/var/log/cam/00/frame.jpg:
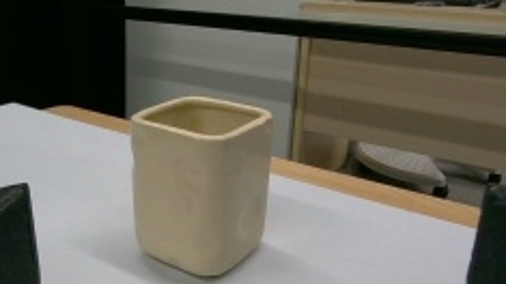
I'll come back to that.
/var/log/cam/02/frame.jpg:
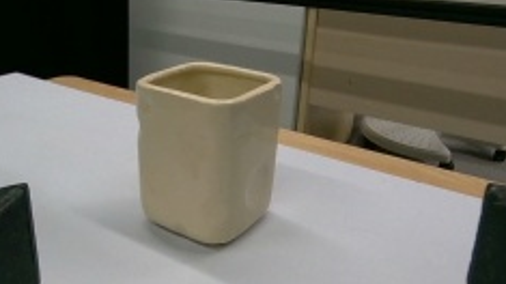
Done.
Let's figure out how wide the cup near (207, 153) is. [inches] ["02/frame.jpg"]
3.7 inches
